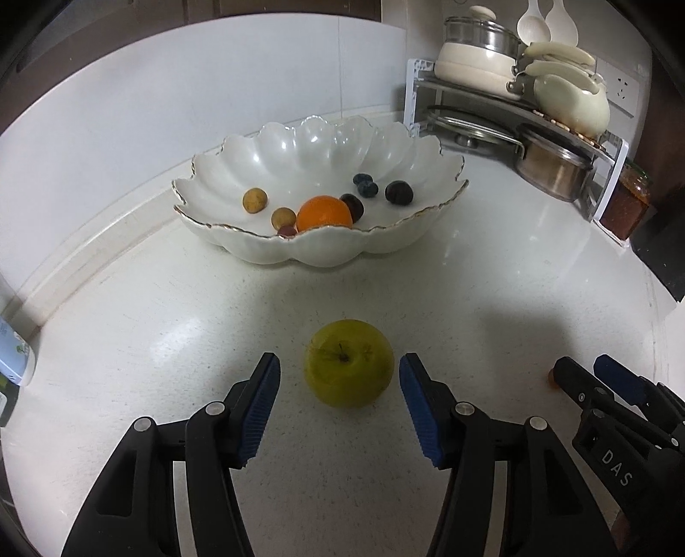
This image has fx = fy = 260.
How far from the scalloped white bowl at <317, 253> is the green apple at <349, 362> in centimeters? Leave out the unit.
7.5

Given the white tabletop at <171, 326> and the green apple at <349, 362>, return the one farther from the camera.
white tabletop

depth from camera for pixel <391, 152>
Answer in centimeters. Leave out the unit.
29.7

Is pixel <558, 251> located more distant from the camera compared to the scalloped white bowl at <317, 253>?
Yes

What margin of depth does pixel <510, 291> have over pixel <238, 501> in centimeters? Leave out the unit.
9.3

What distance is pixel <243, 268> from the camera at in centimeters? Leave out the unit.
22.3

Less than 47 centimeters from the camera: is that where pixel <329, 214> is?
Yes

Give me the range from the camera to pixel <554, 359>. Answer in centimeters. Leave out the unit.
15.3

